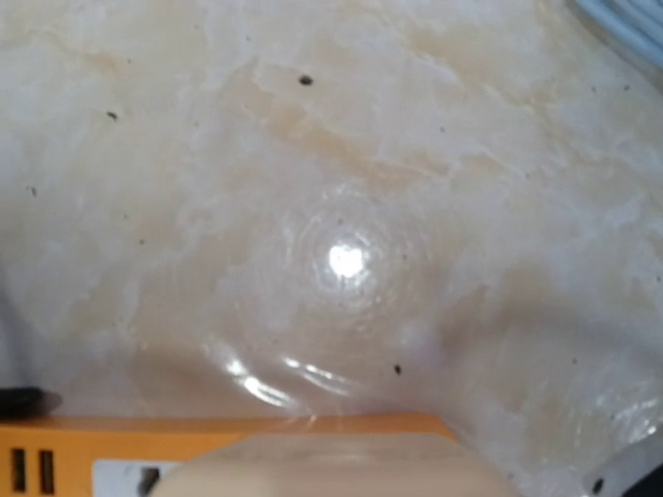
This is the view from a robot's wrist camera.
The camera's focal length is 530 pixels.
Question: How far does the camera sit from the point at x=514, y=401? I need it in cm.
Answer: Approx. 13.6 cm.

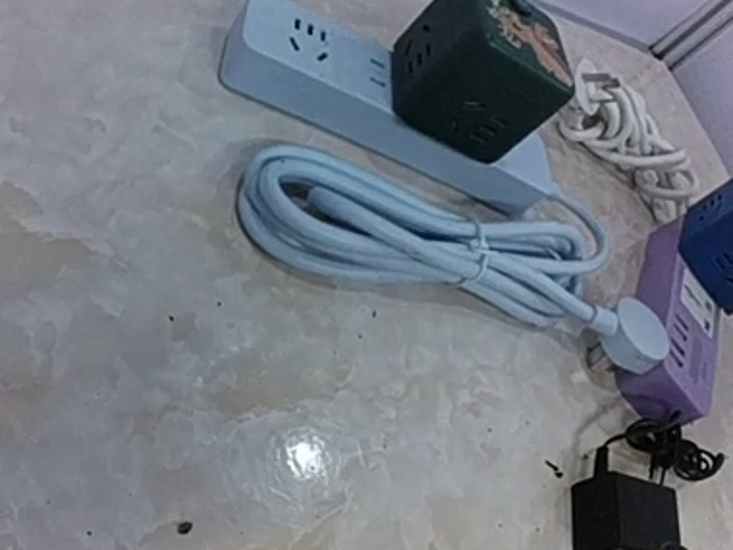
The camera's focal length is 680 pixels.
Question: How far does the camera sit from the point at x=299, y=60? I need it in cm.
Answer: Approx. 26.8 cm.

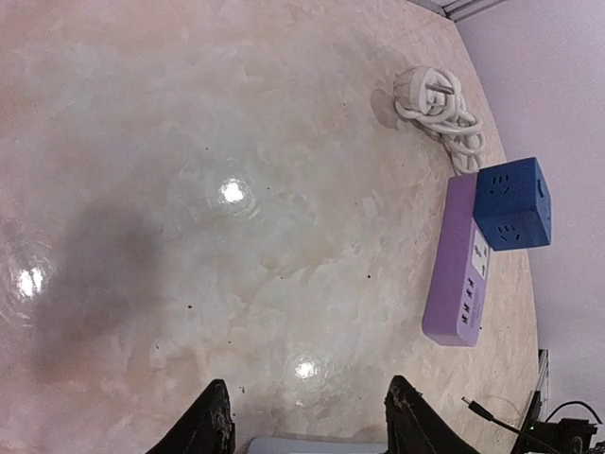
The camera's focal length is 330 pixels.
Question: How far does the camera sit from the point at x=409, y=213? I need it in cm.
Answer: Approx. 24.9 cm.

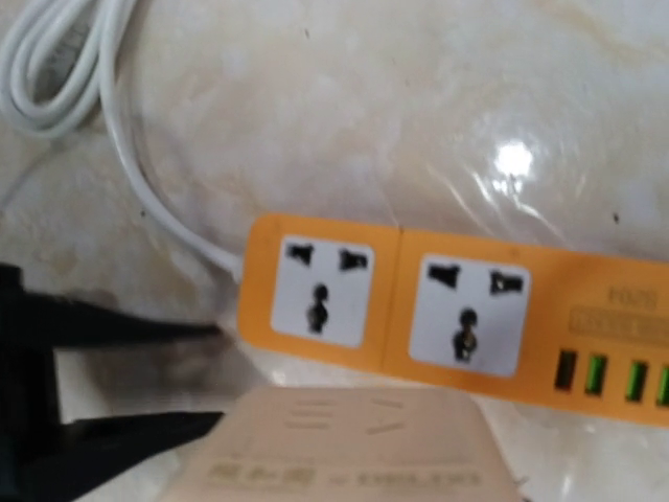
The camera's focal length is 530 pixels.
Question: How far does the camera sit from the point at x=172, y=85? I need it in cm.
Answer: Approx. 23.9 cm.

